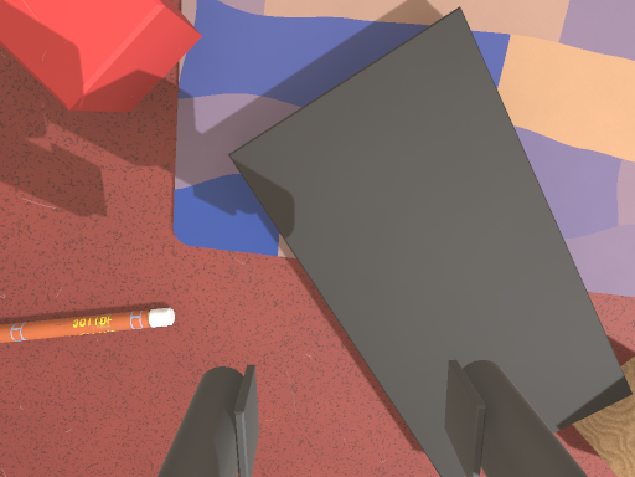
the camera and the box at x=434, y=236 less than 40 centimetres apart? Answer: yes
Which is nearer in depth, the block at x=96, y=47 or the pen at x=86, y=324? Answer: block
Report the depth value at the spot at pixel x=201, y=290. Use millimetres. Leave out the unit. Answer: 222
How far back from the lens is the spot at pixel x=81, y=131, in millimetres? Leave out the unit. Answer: 197
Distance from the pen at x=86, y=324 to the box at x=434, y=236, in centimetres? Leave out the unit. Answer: 18
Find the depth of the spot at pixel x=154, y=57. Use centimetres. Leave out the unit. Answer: 16
